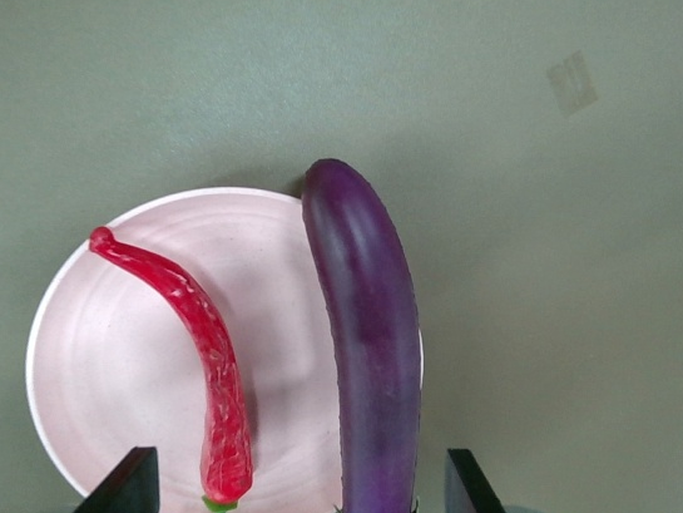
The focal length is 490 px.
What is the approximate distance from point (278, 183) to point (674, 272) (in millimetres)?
255

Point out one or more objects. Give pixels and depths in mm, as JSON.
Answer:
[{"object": "purple eggplant", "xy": [369, 346], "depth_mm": 217}, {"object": "pink plate", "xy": [119, 359], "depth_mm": 256}]

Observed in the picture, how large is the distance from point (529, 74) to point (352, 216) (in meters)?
0.142

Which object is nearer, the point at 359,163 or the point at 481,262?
the point at 359,163

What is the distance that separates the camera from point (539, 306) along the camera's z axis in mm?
298

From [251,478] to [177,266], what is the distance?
4.82 inches

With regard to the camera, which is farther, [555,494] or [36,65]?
[555,494]

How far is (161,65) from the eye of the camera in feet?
0.781

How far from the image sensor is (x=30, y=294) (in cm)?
24.8

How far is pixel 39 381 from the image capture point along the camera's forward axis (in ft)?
0.776

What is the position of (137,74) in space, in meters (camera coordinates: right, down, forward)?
(-0.099, -0.088, 0.237)

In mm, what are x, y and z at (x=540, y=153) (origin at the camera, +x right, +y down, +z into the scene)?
(113, -58, 279)

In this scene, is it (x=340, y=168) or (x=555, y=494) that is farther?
(x=555, y=494)

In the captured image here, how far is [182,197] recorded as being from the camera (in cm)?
22.8

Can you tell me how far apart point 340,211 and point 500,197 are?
118 mm

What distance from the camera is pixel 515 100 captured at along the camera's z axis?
0.886 ft

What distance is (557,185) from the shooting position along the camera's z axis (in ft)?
0.931

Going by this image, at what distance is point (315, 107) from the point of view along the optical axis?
254 mm
